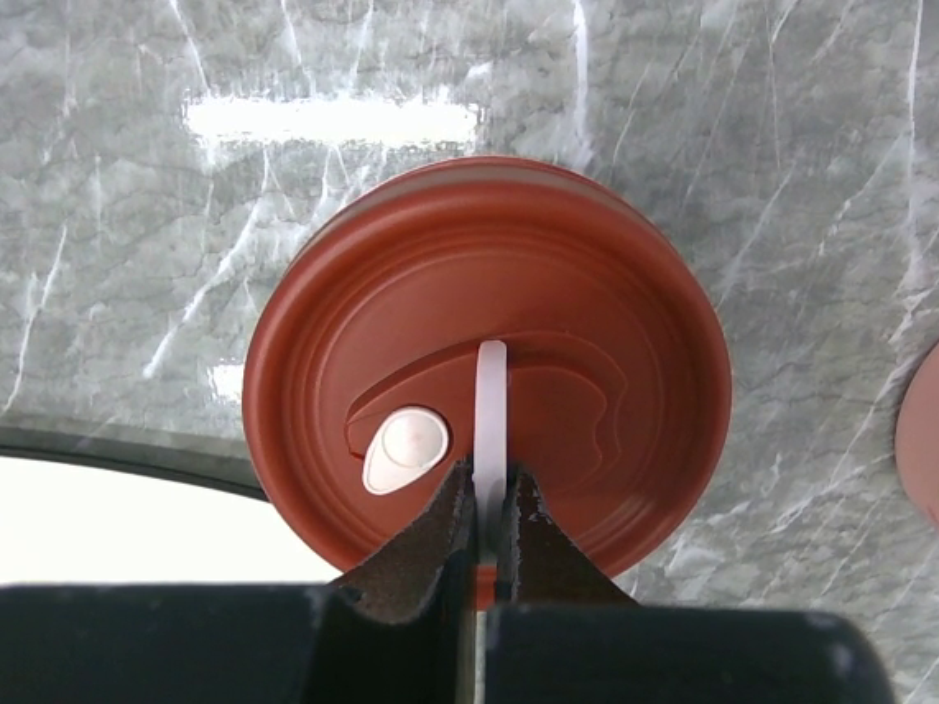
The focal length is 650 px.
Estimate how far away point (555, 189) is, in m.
0.128
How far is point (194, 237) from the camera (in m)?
0.224
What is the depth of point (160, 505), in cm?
24.3
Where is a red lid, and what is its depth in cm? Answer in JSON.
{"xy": [462, 254], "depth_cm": 13.2}
